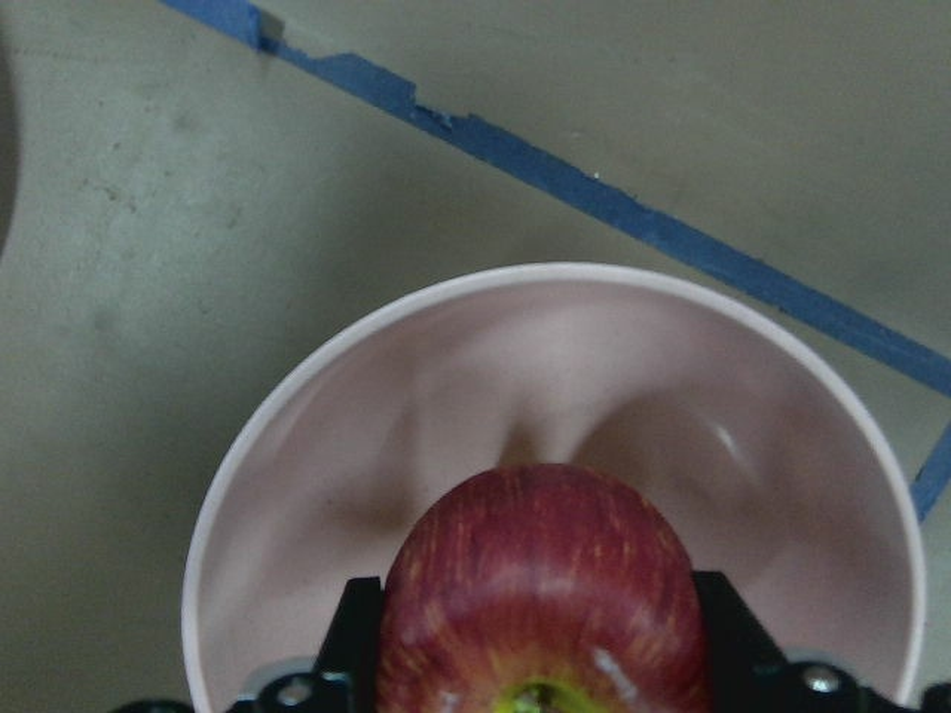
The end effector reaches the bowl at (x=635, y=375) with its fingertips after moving 3 centimeters right, 5 centimeters up and 4 centimeters forward.
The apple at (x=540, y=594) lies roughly 4 centimeters from the fingertips.
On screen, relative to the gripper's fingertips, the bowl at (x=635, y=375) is higher.
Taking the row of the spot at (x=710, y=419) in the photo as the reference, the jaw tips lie below it.
